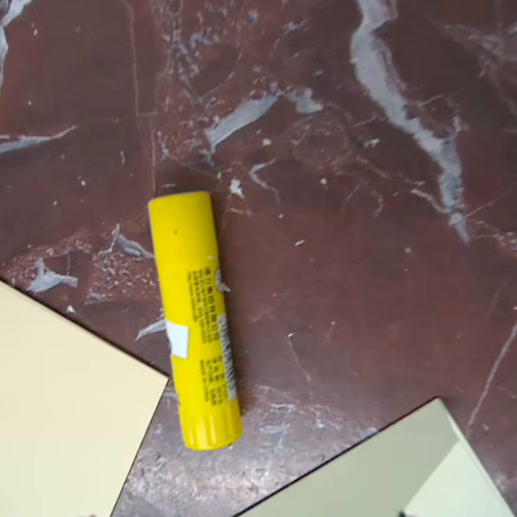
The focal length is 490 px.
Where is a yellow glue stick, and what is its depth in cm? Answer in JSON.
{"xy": [182, 214], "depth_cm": 19.4}
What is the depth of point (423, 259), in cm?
19.7
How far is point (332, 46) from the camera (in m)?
0.196
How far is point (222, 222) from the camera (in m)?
0.214
